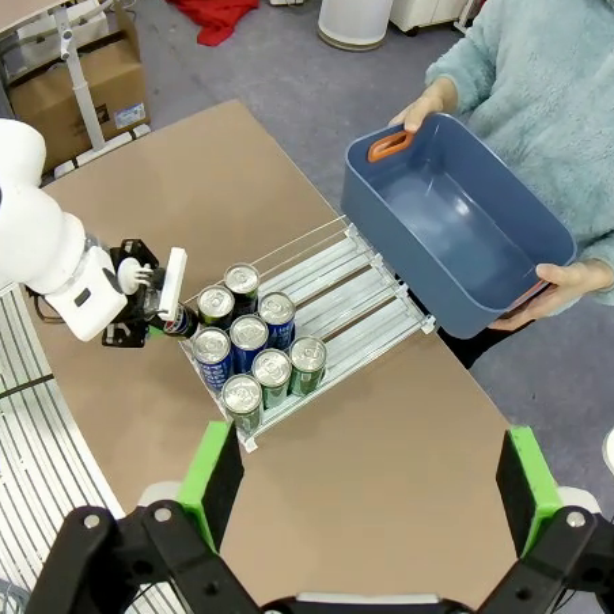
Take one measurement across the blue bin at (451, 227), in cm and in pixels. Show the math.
Physical span ≈ 30.3 cm
Opposite edges: (374, 131), (523, 299)
Span in pixels = √((523 − 374)² + (299 − 131)²) = 225 px
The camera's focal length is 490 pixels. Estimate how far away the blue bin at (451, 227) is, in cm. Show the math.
Depth = focal length × physical span / span in pixels = 490 × 30.3 / 225 = 66.0 cm
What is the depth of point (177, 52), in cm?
233.2
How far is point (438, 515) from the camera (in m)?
0.705
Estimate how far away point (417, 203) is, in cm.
71.1
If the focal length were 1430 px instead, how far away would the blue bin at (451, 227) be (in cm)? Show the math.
Depth = focal length × physical span / span in pixels = 1430 × 30.3 / 225 = 192.6 cm
